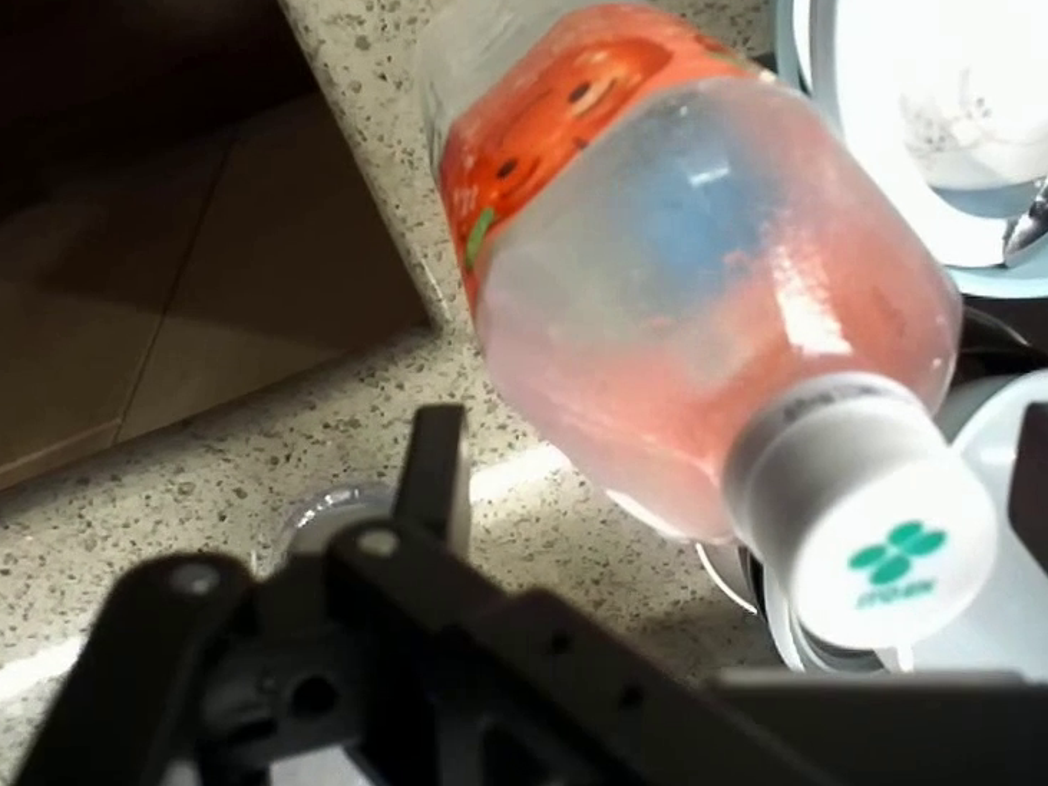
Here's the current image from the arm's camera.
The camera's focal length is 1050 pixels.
the cap at pixel x=858, y=498 depth (from camera) - 133 millimetres
the cap at pixel x=858, y=498 measured width - 29 millimetres
true length of the cap at pixel x=858, y=498 - 41 millimetres
